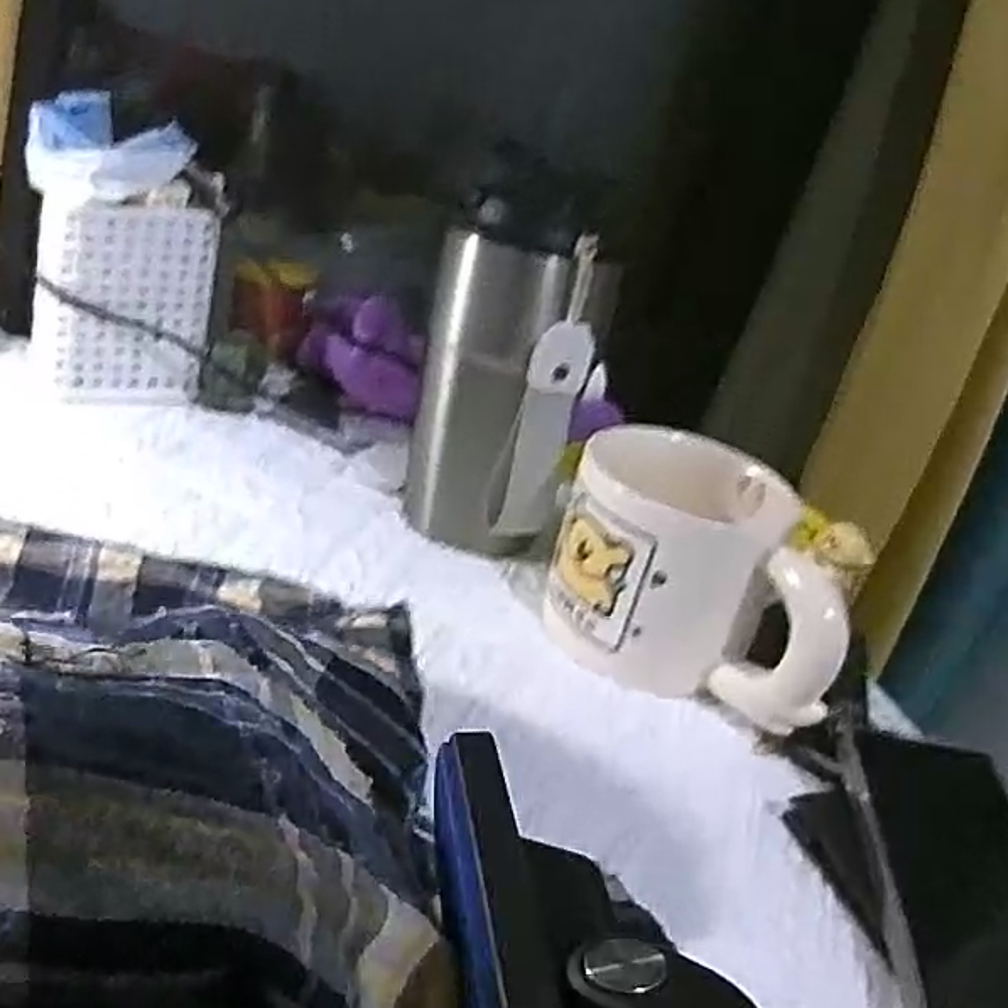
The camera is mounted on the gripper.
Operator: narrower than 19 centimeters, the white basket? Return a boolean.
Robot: True
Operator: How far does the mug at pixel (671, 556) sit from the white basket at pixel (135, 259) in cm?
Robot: 32.6
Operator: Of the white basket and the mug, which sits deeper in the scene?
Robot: white basket
